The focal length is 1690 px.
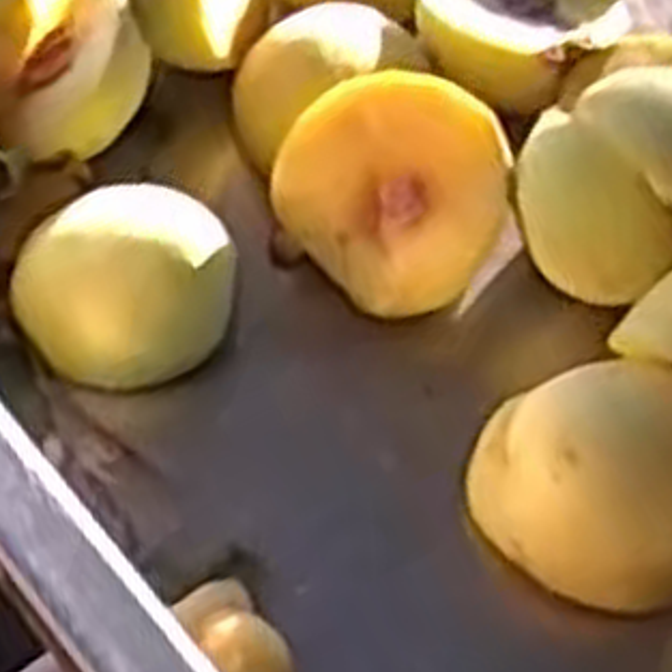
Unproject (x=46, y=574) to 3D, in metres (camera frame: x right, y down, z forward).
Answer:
(-0.065, 0.053, 0.378)

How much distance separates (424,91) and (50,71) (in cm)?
11.4

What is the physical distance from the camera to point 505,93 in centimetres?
50.8

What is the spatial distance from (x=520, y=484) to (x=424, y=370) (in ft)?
0.20

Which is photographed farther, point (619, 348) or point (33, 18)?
point (33, 18)

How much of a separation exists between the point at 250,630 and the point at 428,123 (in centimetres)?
14.9

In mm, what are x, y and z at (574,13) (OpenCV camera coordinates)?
(73, -99, 523)

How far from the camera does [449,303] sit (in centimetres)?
48.1

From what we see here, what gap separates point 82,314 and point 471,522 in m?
0.12

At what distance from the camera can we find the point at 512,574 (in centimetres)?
44.1

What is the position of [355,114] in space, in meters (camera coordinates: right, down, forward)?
(0.005, -0.062, 0.472)

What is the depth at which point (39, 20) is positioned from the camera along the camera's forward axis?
0.51 m

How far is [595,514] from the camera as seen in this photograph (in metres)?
0.42

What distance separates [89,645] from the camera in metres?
0.37

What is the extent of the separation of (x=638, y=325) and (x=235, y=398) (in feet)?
0.37

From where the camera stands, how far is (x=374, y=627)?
0.43 metres

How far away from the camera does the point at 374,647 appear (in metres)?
0.43

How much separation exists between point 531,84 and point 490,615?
162 millimetres

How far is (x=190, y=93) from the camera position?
53.7cm

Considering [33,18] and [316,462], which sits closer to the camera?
[316,462]
